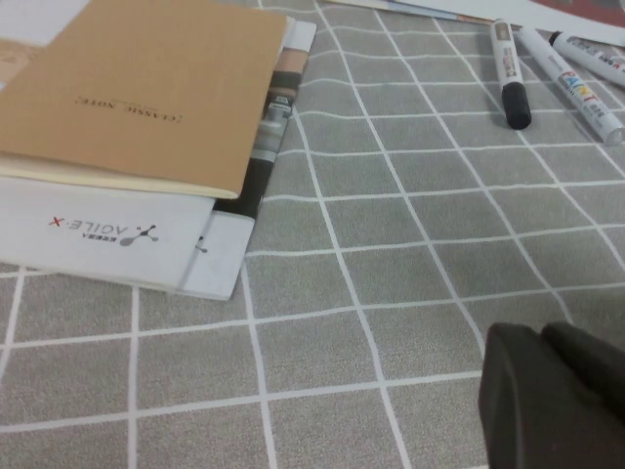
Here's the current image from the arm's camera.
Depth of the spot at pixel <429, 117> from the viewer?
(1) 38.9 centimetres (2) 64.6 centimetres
(1) 38.9 centimetres
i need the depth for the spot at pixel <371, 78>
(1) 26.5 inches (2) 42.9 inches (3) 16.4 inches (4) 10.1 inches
(3) 16.4 inches
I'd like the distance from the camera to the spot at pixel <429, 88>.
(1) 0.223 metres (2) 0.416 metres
(2) 0.416 metres
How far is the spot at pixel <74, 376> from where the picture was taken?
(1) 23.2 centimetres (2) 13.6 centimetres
(1) 23.2 centimetres
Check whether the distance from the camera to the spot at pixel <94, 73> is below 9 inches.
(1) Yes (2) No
(2) No
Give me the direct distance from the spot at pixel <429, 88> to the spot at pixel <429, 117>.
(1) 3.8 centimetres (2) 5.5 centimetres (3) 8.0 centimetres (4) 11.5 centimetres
(1) 3.8 centimetres
